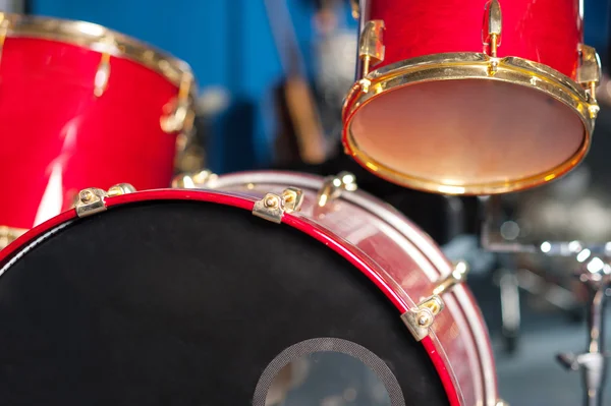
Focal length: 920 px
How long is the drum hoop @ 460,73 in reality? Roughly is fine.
I make the drum hoop @ 460,73 about 0.30 m.
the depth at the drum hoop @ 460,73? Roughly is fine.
1.08 m from the camera.
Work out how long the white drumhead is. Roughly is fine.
I'd guess 0.32 m.
